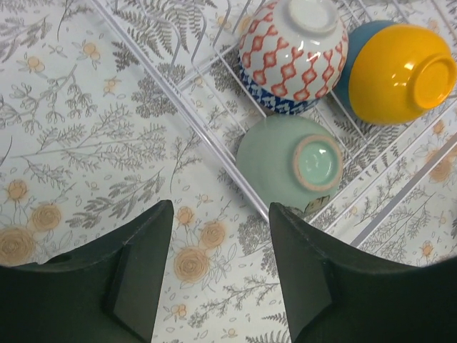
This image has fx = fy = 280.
Pulling the orange-yellow bowl @ [403, 73] to centre it in the picture: is the trailing edge its left or right side?
right
On which side should I place a label so it sits over the orange-yellow bowl @ [403, 73], left or right?
right
